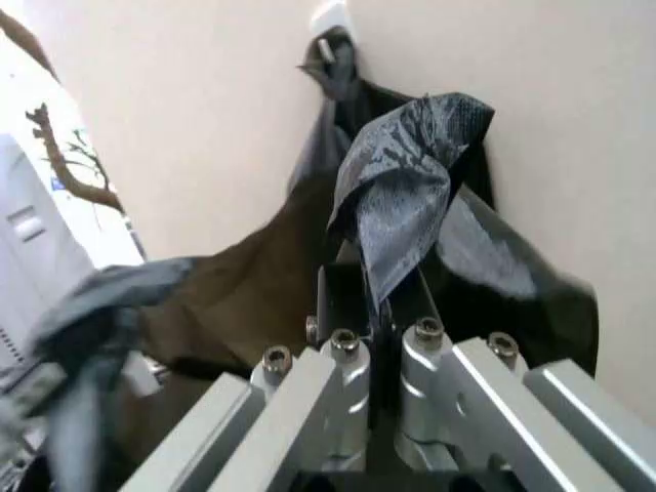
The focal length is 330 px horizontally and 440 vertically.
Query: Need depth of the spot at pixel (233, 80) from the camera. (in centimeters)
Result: approximately 49.5 cm
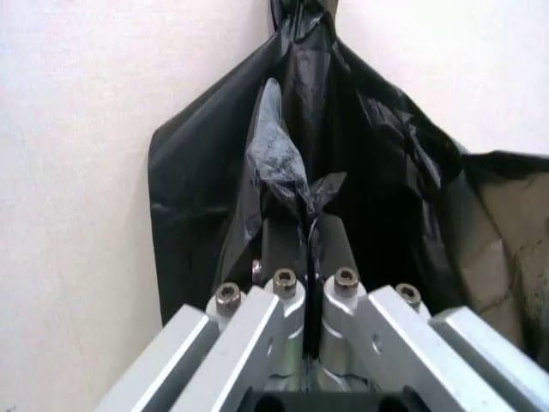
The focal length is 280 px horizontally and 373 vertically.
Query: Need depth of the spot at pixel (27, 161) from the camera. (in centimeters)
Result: approximately 21.0 cm
